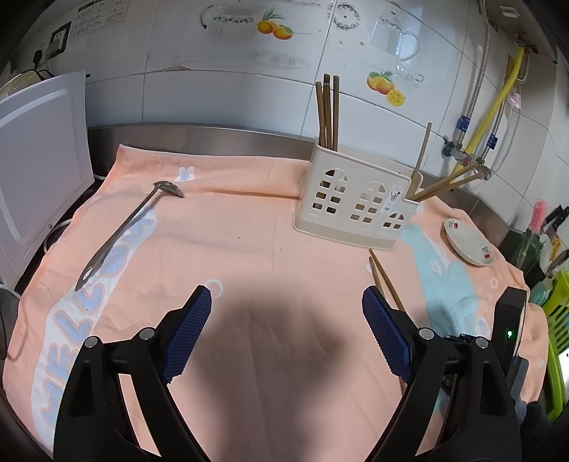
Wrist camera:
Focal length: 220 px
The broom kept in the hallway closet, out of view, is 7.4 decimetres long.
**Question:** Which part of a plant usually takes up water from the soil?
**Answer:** A plant's roots usually take up water from the soil.

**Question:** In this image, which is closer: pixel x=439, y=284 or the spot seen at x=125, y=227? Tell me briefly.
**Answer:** The spot seen at x=125, y=227, I think.

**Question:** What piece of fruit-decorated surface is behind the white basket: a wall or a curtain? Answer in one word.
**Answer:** Wall

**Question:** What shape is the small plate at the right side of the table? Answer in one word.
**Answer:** Round

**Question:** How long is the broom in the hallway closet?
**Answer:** The broom is 7.4 decimetres long.

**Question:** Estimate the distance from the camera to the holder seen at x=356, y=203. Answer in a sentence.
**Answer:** It's about 31.4 cm away.

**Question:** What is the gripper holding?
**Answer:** The gripper isn't holding anything.

